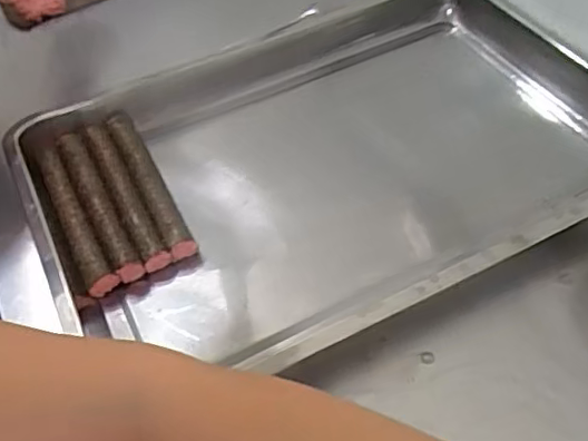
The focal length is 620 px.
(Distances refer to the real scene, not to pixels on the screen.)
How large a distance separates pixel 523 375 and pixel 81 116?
0.52 metres

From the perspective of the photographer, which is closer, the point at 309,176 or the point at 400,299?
the point at 400,299

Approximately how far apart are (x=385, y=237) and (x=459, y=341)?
0.12 m

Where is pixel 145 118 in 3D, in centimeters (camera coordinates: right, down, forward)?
(-16.6, -11.4, 69.7)

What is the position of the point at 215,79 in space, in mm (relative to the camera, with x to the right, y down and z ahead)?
(-89, -160, 709)

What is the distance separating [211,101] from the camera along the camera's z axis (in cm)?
71.2

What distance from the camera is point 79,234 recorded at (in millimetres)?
582

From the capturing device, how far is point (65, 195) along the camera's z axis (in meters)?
0.61

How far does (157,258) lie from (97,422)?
1.141 feet

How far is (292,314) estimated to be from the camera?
53.6 centimetres

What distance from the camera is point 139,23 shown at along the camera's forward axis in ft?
2.96

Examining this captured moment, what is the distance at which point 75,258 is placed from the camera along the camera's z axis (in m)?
0.56

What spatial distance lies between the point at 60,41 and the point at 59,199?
0.39 meters

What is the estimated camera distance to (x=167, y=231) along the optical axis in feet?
1.87

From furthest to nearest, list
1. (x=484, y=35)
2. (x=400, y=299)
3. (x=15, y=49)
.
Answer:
(x=15, y=49), (x=484, y=35), (x=400, y=299)

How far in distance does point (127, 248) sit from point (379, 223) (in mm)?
240

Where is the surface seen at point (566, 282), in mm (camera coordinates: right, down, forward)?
(239, 54, 546)

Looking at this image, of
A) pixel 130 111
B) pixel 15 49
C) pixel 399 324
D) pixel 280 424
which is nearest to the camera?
pixel 280 424

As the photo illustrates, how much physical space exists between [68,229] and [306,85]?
12.64 inches

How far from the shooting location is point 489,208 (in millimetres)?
611

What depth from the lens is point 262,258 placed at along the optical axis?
0.57m

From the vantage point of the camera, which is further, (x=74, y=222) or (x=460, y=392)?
(x=74, y=222)

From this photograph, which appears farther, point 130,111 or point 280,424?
point 130,111
